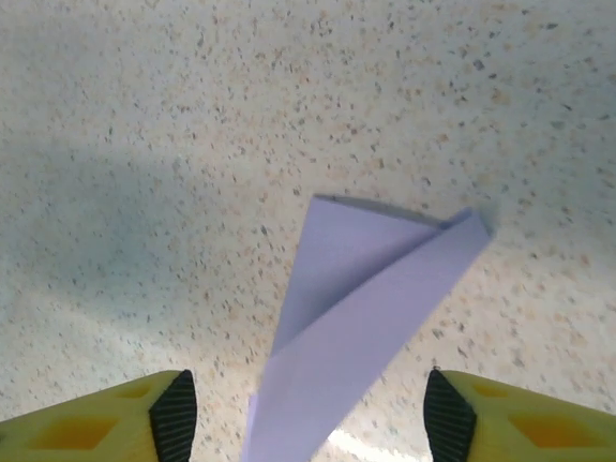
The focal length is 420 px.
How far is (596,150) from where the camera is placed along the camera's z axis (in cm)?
15.6

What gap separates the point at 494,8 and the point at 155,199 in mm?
200

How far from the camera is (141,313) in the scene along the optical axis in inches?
10.00

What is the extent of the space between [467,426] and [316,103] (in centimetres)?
16.8

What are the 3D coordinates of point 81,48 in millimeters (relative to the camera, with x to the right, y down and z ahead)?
(-158, -127, 289)

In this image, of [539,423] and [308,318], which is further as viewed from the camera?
[308,318]

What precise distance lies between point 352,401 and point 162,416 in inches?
5.27

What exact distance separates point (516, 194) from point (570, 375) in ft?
0.234

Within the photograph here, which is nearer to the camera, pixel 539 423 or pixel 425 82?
pixel 539 423

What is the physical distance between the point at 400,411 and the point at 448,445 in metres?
0.109

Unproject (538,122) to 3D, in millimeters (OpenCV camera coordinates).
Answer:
(90, -42, 164)

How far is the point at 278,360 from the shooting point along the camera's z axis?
0.693 ft

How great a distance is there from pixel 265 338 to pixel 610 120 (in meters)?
0.175

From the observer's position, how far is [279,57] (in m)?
0.218

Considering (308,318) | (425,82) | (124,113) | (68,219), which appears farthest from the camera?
(68,219)

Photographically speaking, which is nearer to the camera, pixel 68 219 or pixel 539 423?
pixel 539 423

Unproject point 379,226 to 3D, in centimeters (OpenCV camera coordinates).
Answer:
(3.2, -0.2, 19.1)

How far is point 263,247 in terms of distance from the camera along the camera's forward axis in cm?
21.8

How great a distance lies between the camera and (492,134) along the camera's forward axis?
17.2 centimetres

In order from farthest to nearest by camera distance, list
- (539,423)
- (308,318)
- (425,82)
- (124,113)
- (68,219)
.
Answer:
(68,219) > (124,113) > (308,318) > (425,82) > (539,423)

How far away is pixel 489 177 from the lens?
0.563 ft

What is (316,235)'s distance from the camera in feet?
0.671

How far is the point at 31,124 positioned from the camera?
312 mm
